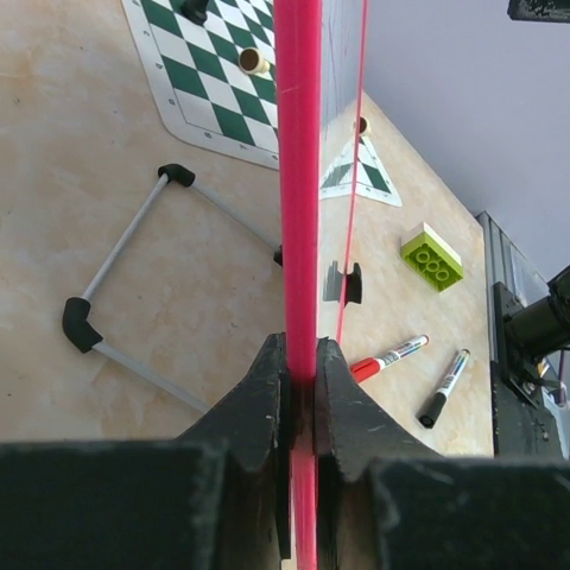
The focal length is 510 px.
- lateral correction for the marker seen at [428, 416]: right
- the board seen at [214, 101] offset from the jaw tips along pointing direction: 31.2 cm
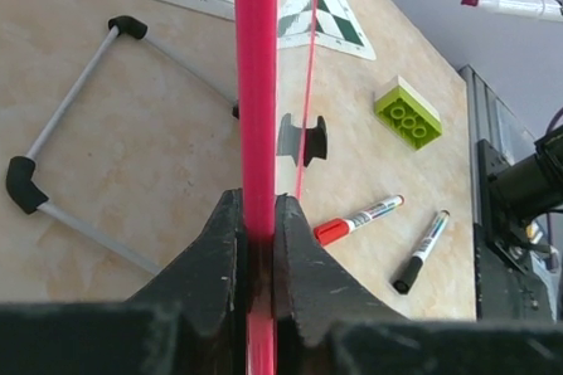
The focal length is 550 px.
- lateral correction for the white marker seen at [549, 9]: right
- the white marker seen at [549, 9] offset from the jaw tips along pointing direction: 11.2 cm
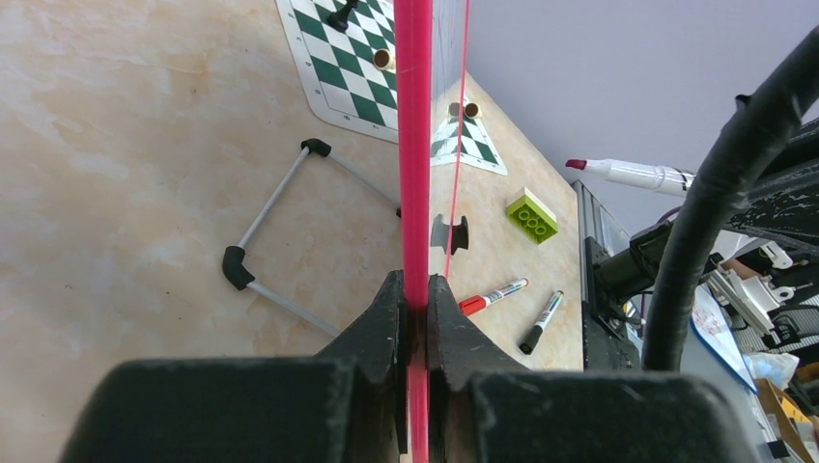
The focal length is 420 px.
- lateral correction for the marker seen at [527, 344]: right
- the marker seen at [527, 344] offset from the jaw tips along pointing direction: 9.0 cm
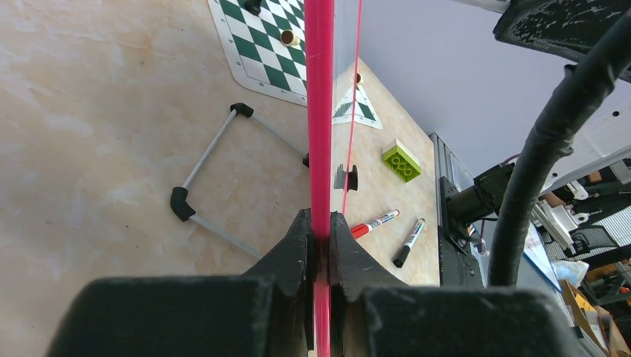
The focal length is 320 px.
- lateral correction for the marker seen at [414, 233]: right
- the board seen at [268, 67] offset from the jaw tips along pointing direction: 30.9 cm
